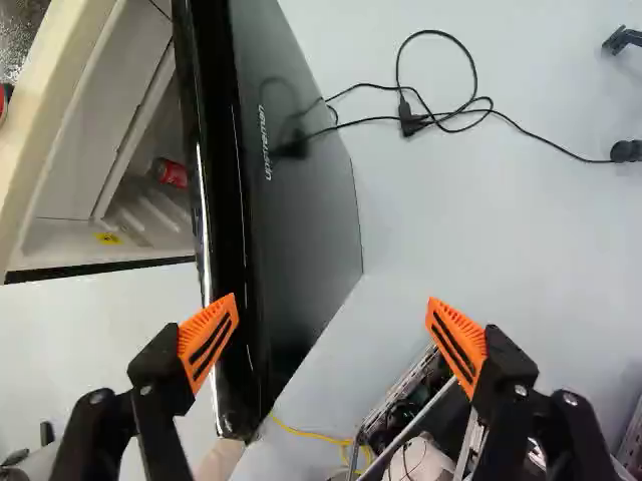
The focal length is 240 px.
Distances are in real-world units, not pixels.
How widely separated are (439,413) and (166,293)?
4.060 ft

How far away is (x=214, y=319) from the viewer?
148mm

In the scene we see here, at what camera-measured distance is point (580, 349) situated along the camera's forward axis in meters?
0.807

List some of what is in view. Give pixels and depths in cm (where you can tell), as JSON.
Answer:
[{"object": "door", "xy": [291, 190]}, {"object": "red can", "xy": [171, 171], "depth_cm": 55.6}]

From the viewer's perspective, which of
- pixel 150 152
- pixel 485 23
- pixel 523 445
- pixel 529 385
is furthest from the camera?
pixel 485 23

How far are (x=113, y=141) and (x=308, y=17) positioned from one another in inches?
40.39

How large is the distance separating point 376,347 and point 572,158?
950 millimetres

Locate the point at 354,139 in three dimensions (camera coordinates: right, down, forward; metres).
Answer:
(0.093, -0.432, 0.942)

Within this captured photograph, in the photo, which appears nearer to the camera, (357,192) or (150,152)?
(150,152)

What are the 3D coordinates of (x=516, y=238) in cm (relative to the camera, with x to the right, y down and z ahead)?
(64.9, -3.7, 83.6)

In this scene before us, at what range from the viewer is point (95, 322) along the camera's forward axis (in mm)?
1287

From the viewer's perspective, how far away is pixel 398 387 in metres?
0.872

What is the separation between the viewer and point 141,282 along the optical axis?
1.199 m

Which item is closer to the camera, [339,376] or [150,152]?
[150,152]

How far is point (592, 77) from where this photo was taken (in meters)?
0.759

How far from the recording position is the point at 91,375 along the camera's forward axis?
4.311ft

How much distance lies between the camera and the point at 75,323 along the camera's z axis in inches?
52.19

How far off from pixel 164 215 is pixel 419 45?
1.038 metres
